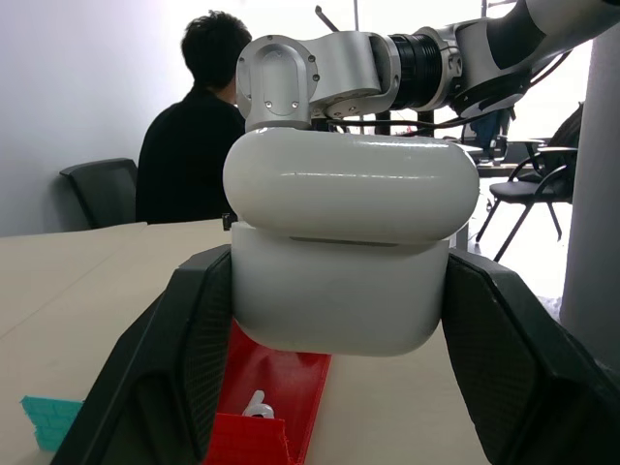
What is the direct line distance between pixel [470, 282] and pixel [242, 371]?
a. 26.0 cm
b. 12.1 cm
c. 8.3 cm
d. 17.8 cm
a
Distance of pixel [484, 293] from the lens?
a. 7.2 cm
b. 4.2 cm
a
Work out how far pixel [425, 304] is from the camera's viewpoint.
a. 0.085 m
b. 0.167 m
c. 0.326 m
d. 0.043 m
a
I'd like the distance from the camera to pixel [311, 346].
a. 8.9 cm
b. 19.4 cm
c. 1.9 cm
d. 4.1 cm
a
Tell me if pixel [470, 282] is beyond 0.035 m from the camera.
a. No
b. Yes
b
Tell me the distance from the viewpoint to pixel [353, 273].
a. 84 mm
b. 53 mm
a
